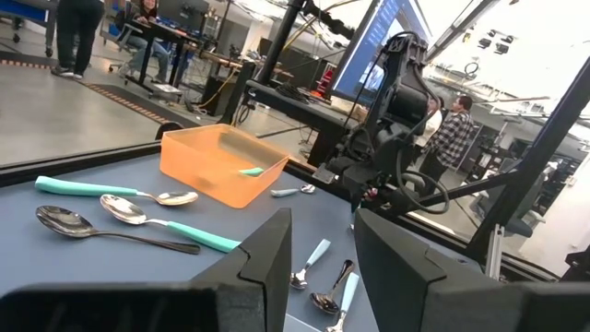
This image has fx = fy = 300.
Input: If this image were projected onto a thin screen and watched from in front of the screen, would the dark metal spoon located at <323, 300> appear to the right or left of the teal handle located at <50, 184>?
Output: Right
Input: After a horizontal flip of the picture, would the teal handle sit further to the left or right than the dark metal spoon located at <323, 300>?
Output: Right
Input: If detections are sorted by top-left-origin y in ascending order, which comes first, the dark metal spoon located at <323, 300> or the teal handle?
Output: The teal handle
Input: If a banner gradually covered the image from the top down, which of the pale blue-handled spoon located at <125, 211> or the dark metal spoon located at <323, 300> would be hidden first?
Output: The pale blue-handled spoon
